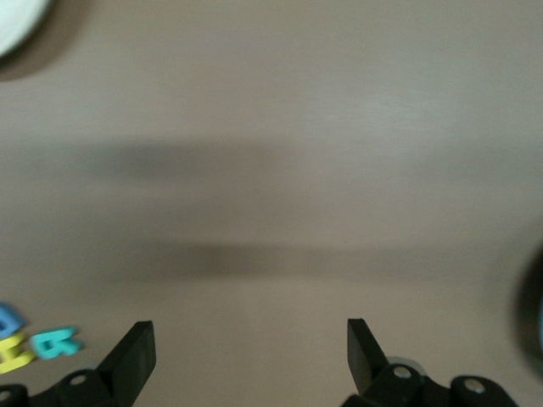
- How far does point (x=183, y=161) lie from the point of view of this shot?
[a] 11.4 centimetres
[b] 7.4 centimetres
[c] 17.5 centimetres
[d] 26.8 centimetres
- d
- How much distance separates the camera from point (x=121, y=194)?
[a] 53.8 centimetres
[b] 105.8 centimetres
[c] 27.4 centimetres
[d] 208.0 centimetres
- c
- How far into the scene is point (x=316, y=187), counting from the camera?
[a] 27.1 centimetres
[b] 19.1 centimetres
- a
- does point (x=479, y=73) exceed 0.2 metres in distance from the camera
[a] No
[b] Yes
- b
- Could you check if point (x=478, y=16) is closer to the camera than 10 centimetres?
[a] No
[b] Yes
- a
